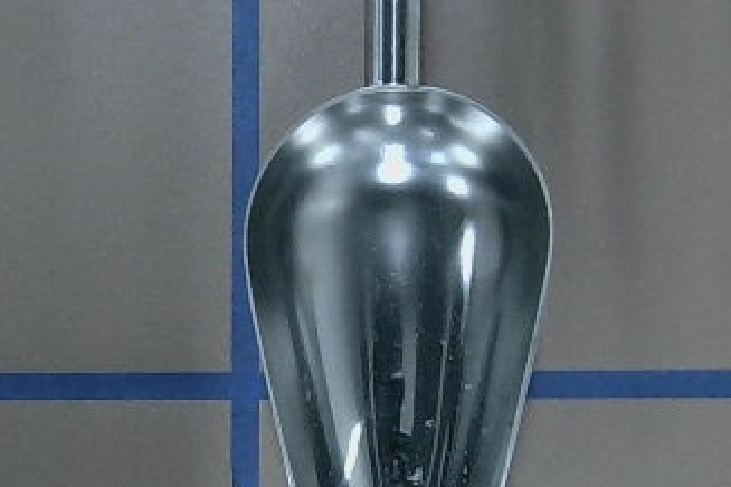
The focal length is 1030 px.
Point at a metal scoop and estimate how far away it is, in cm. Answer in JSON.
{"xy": [399, 302], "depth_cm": 32.9}
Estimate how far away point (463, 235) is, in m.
0.32
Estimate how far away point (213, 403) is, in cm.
37.1
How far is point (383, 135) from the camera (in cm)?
32.1
